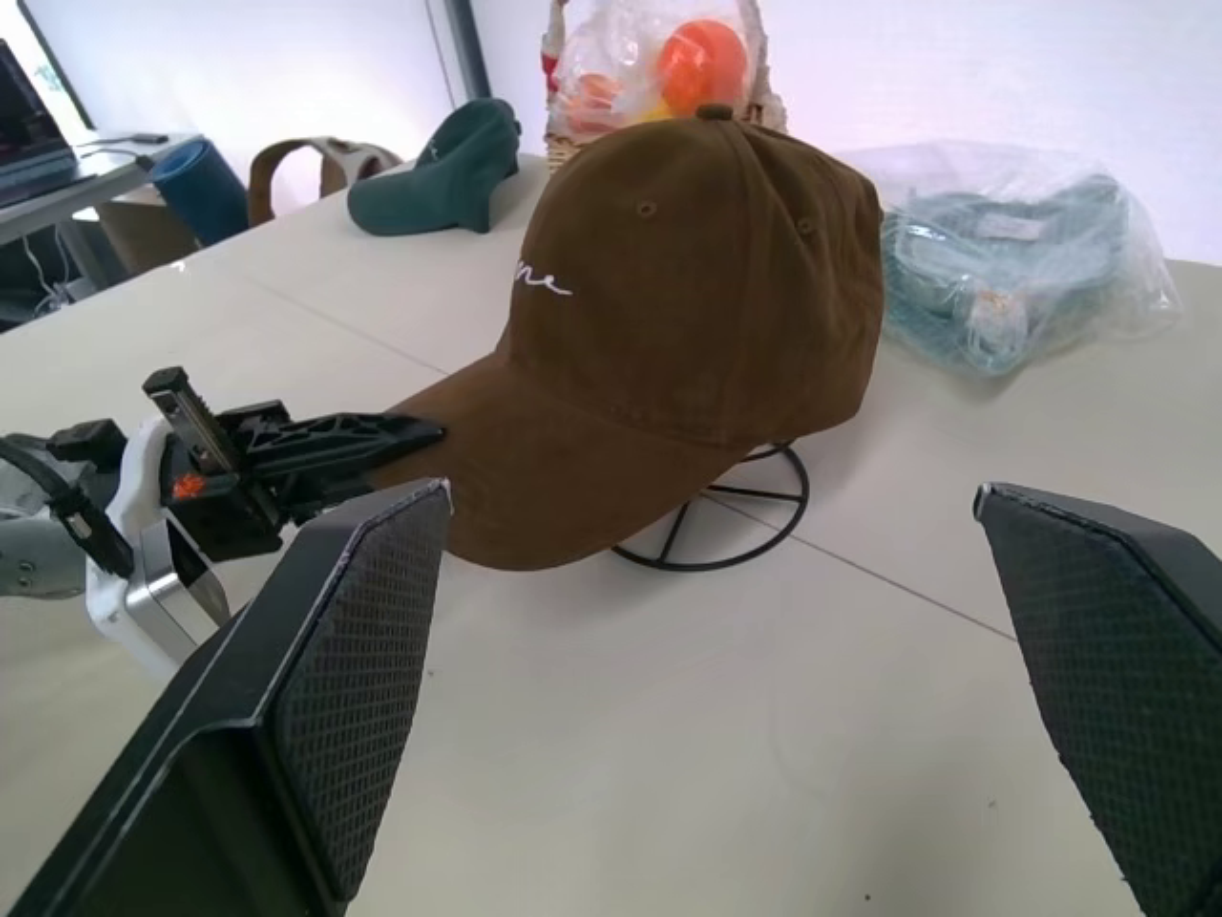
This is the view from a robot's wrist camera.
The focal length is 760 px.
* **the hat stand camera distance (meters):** 0.381
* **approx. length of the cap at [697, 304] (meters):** 0.210
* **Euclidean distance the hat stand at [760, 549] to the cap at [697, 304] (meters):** 0.146
